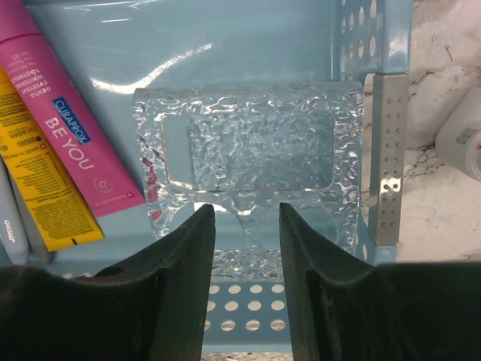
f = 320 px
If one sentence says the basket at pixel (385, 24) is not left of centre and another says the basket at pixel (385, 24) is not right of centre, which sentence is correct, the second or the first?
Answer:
the first
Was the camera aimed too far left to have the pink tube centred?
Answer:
no
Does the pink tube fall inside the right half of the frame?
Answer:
no
